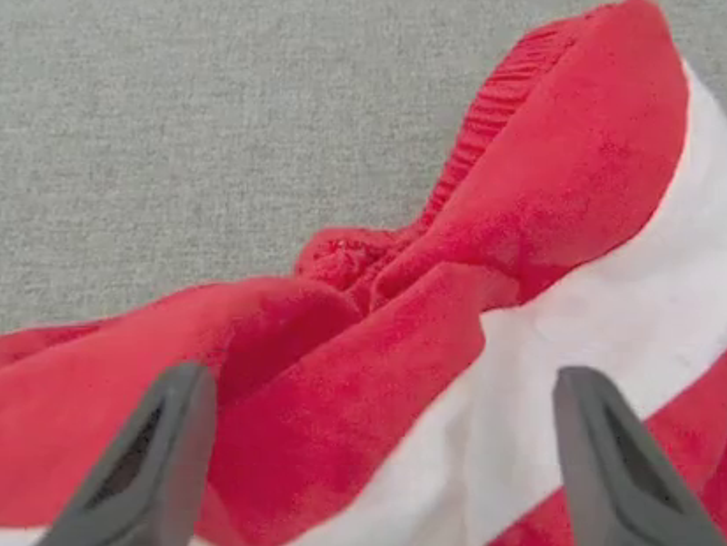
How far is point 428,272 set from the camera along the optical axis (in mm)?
164

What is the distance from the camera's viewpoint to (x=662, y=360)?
166mm

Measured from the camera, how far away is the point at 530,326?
0.561ft

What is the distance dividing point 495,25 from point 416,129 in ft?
0.183

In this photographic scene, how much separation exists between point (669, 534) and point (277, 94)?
21.6 cm

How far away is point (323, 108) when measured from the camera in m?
0.266

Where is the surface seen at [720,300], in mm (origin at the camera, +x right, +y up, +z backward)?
(72, -5, -173)

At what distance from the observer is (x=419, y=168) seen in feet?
0.809

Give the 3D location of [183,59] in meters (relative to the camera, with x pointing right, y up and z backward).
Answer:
(-0.059, 0.070, -0.288)

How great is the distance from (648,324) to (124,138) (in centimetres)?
16.7

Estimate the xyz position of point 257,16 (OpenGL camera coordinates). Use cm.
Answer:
(-3.7, 8.8, -30.1)

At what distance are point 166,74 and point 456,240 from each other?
0.497 ft

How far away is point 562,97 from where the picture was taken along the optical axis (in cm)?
18.2

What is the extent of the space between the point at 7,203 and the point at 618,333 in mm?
175

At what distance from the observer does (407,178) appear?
24.4 centimetres

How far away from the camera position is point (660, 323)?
0.171 m

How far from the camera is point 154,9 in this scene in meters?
0.309
